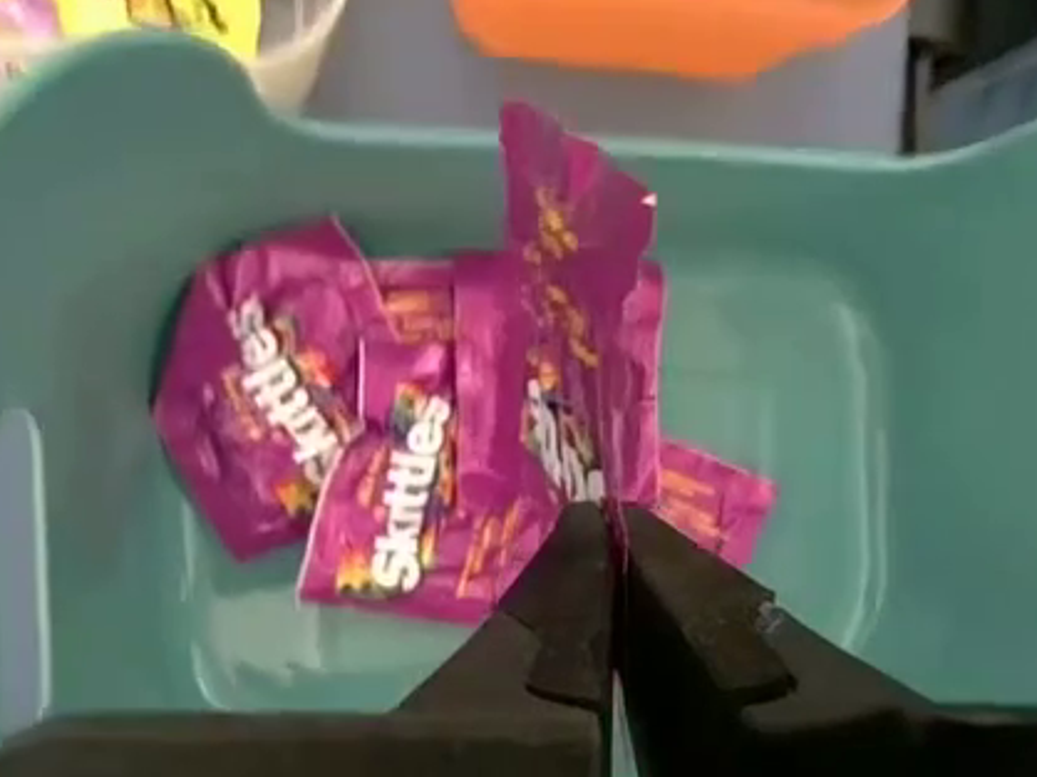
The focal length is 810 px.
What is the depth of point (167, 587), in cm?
23.8
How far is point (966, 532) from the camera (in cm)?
25.4
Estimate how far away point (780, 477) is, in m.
0.29
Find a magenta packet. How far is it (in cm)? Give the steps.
Location: (256, 395)
Endpoints: (220, 539), (309, 223)
Apparent span = sqrt((309 - 220)**2 + (539 - 223)**2) = 328 px
Actual span ~ 9.7 cm
Distance from the camera = focal length * actual span / apparent span = 810 * 9.7 / 328 = 24.0 cm
